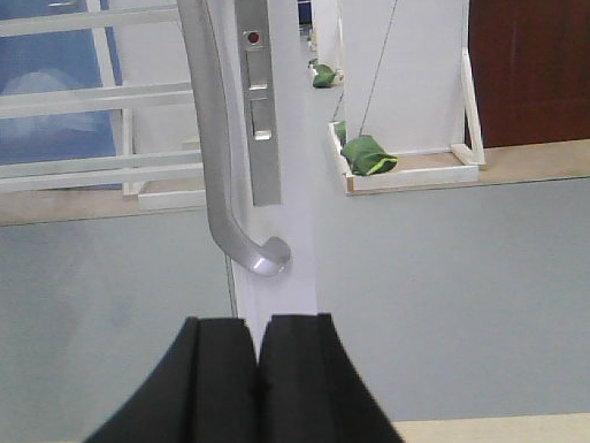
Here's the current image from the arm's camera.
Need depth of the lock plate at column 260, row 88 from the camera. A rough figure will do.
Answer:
46 cm
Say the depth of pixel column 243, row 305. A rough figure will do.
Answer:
54 cm
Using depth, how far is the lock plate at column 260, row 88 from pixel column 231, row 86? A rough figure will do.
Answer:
2 cm
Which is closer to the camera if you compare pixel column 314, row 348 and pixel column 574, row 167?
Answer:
pixel column 314, row 348
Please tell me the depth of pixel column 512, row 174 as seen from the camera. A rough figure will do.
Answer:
289 cm
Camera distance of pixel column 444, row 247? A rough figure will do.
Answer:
223 cm
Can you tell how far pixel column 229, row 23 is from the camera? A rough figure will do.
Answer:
43 cm
